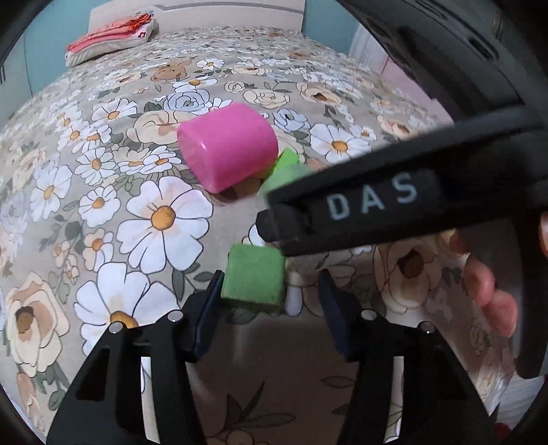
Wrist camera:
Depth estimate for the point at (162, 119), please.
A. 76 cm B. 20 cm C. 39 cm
B
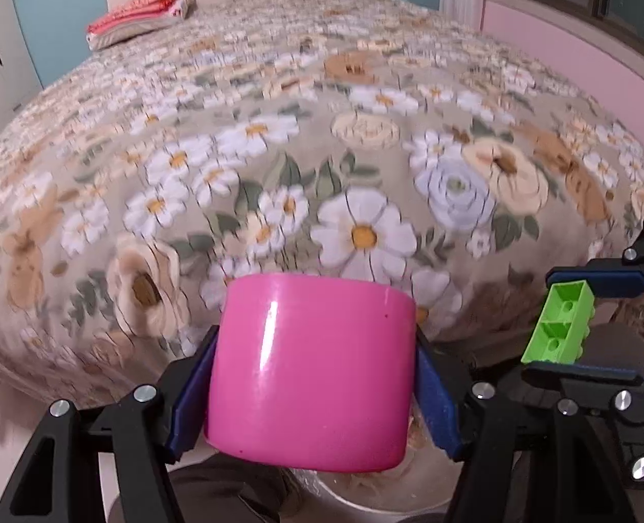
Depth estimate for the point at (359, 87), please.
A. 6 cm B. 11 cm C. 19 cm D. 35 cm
D
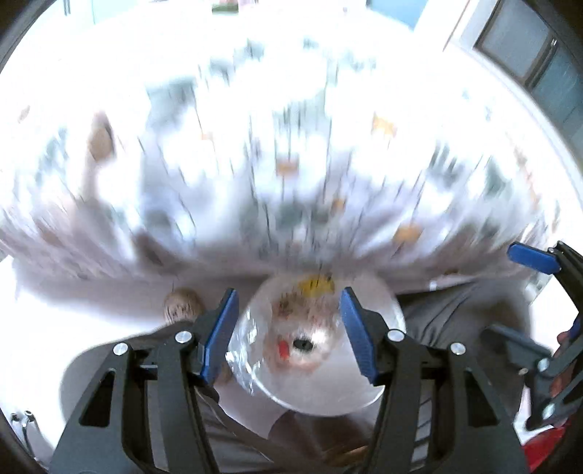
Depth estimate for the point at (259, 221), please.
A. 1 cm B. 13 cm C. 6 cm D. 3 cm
B
